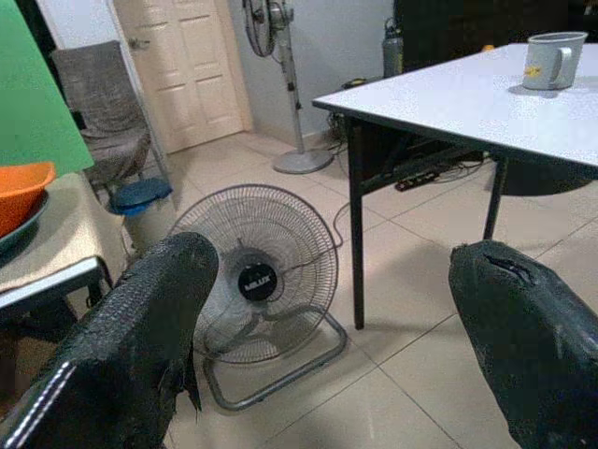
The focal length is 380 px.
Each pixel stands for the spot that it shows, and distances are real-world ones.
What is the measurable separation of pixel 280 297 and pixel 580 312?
92.2cm

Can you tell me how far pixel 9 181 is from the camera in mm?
470

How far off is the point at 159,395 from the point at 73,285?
0.36 meters

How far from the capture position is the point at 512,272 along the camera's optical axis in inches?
3.00

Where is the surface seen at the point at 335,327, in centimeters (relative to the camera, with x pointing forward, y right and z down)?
(112.9, 9.7, 30.5)

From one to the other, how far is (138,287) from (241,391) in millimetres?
1047

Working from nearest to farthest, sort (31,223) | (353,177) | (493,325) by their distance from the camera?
(493,325) < (31,223) < (353,177)

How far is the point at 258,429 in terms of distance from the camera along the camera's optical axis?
917 millimetres

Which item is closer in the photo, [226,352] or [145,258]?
[145,258]

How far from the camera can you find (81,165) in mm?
636

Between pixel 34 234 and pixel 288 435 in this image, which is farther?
pixel 288 435

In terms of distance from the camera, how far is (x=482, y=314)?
3.26 inches

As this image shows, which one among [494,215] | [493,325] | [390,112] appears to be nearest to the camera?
[493,325]

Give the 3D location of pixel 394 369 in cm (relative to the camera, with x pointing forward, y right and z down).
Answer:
(100.0, 24.0, 37.8)

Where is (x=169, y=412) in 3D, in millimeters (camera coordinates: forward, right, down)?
(73, -26, 36)

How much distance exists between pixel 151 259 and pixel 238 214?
32.29 inches

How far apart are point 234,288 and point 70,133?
460 mm

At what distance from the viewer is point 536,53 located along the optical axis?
0.63m

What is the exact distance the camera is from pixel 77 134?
0.62 m

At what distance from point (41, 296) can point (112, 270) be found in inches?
3.05

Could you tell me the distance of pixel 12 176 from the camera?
1.553 feet

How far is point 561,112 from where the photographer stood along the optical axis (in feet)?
1.77

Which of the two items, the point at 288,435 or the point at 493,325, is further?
the point at 288,435
